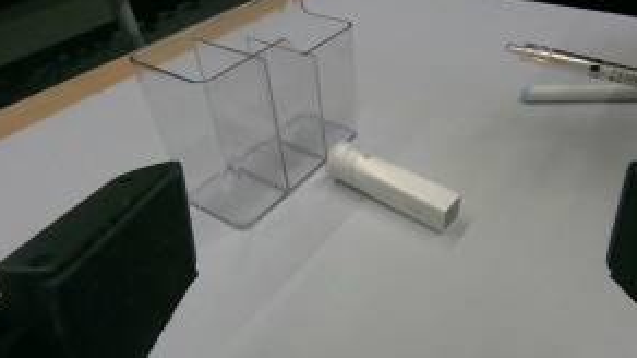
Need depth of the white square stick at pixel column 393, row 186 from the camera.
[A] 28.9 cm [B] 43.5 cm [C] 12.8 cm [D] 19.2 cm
A

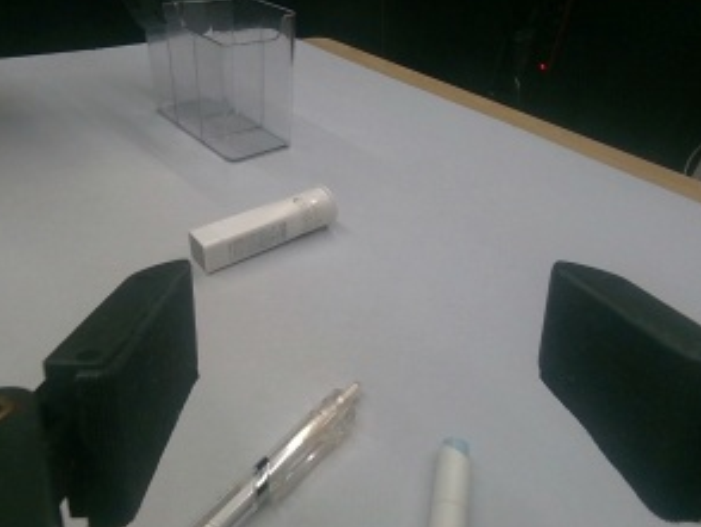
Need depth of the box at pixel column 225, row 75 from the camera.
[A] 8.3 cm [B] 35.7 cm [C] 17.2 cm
B

